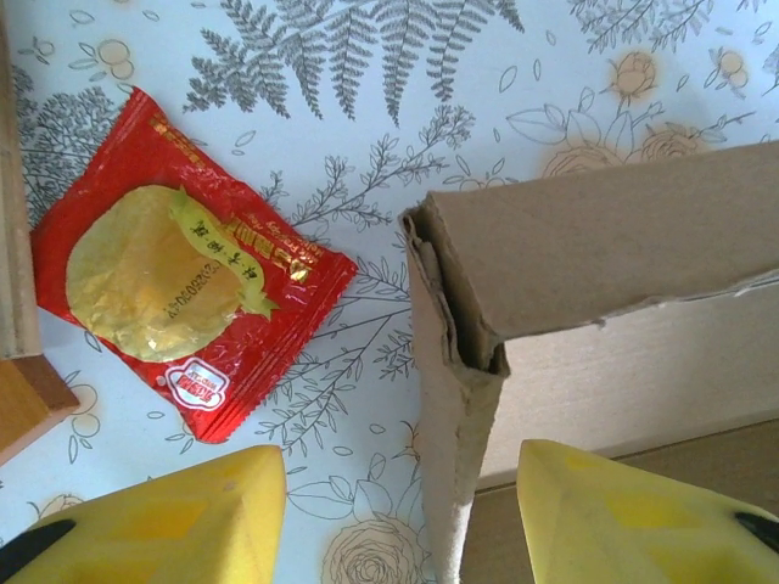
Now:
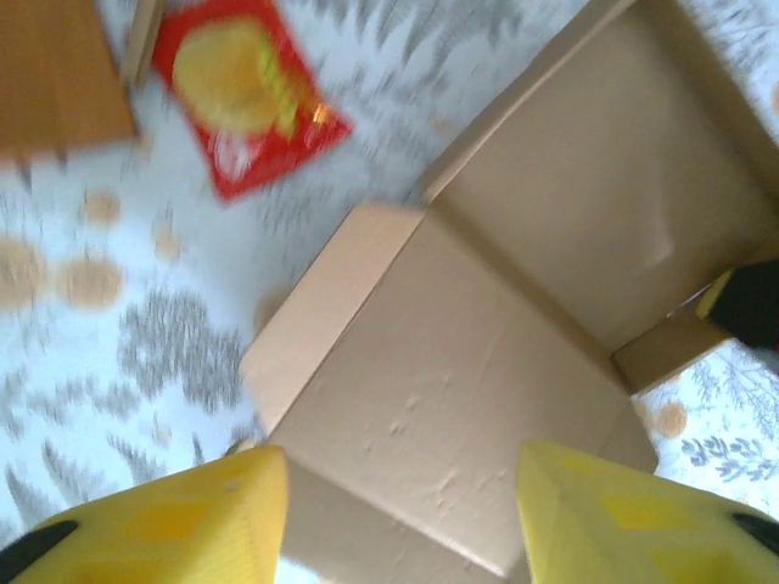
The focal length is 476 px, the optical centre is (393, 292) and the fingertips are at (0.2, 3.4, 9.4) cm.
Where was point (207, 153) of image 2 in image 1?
[162, 392]
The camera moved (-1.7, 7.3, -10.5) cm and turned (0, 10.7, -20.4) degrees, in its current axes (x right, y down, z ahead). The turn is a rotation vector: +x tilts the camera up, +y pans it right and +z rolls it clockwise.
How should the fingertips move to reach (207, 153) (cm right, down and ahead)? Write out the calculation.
Same point in image 1: (162, 392)
Lens distortion: small
With the camera's turn undone = (162, 392) rotated by (0, -10.7, 20.4) degrees = (17, 290)
Parallax in x = 17 - 207 = -190 px
Pixels from centre = 17 - 393 = -376 px
Depth = (focal length · move right - pixels from centre · move ahead) / parallax = (476 · (-1.7) - (-376) · (-10.5)) / (-190) = (-809.2 - 3948) / (-190) = -4757.2 / (-190) = 25.0 cm
Right of the camera = (x - centre x) · depth / focal length = (207 - 393) · 25.0 / 476 = -9.8 cm
Down from the camera = (y - centre y) · depth / focal length = (153 - 292) · 25.0 / 476 = -7.3 cm
Offset = (right, down, depth) - fingertips = (-9.8, -7.3, 25.0) - (0.2, 3.4, 9.4) = (-10.0, -10.7, 15.6) cm
Between the fingers? no
